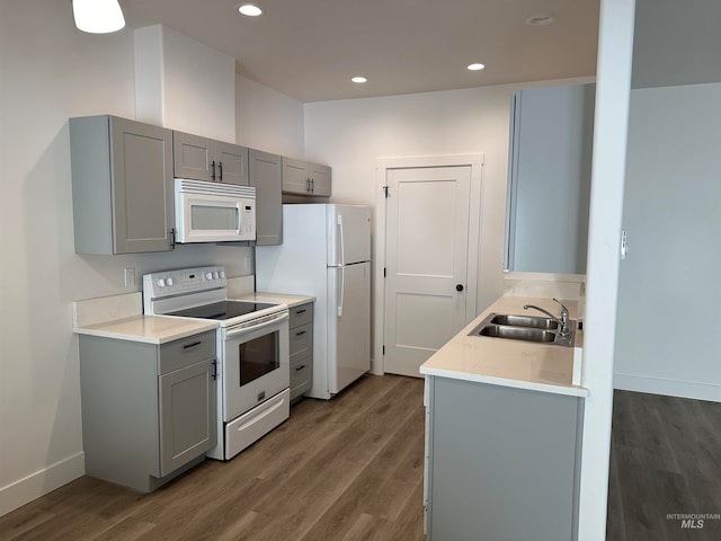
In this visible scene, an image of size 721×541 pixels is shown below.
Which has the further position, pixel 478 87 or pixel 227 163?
pixel 478 87

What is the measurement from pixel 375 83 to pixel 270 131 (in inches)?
41.3

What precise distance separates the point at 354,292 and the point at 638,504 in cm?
257

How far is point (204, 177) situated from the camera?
3.25 meters

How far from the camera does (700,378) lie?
14.2 feet

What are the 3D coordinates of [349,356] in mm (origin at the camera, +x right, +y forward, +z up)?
(-95, 4395, -767)

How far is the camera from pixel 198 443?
296 cm

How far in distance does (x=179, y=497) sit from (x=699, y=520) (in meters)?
2.75

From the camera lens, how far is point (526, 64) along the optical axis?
12.4 ft

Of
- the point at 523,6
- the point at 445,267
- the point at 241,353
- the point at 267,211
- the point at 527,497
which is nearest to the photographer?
the point at 527,497

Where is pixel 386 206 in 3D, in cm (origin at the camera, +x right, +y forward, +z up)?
(26, 484, 62)

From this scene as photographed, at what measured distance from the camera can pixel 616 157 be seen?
1.71m

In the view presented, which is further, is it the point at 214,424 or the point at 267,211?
the point at 267,211

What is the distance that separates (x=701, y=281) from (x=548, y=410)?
3.26 metres

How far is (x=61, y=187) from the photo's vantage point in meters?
2.75

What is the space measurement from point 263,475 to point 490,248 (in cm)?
271

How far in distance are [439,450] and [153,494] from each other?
5.57 feet

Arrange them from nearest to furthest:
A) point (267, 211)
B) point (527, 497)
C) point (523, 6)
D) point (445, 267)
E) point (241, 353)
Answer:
point (527, 497), point (523, 6), point (241, 353), point (267, 211), point (445, 267)

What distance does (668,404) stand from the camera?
4219mm

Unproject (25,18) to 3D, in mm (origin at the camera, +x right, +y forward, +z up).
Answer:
(-1724, 2539, 1295)

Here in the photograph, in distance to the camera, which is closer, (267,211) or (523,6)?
(523,6)

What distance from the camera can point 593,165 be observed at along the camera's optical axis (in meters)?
1.76

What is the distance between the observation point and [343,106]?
4961mm
